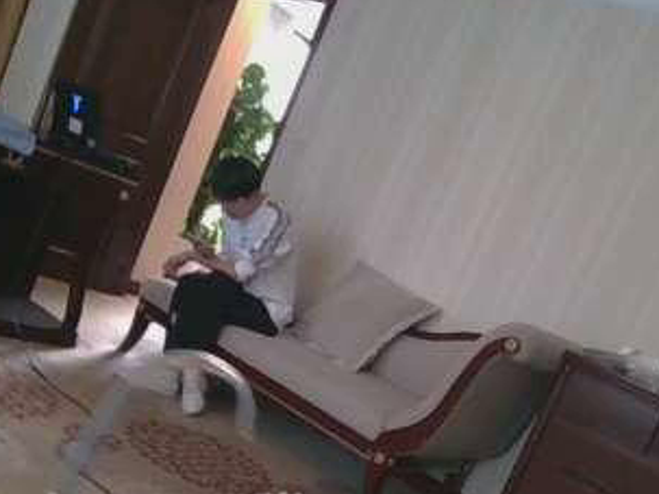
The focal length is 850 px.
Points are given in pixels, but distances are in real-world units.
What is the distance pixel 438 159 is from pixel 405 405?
4.166 ft

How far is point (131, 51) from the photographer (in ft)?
16.411

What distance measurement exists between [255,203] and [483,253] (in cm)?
105.9

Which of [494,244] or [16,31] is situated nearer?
[494,244]

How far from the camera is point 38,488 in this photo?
7.283ft

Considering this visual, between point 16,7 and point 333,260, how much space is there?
2.322 m

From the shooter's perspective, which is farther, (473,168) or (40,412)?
(473,168)

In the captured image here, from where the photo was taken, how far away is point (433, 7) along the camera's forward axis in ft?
14.231

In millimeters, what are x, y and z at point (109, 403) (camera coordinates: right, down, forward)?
(-836, 595, 3182)

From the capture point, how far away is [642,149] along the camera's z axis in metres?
3.588

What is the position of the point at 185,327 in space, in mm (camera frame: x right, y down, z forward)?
(-603, 341, 3565)

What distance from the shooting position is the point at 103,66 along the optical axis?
4908mm

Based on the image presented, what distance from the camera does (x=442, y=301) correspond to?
12.962ft

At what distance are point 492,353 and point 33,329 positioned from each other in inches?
74.65

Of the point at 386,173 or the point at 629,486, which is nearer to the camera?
the point at 629,486

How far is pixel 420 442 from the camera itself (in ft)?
9.919

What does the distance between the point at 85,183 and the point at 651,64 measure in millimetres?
2392

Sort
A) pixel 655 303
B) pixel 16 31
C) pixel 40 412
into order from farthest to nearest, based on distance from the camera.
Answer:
pixel 16 31 > pixel 655 303 > pixel 40 412

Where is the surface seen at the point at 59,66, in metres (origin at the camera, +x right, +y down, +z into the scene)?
(-1.451, -0.960, 4.713)

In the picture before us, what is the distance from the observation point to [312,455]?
11.700ft

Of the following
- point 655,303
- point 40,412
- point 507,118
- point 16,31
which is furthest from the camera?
point 16,31

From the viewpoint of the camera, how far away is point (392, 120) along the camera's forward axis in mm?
4327

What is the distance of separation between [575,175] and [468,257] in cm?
57.9
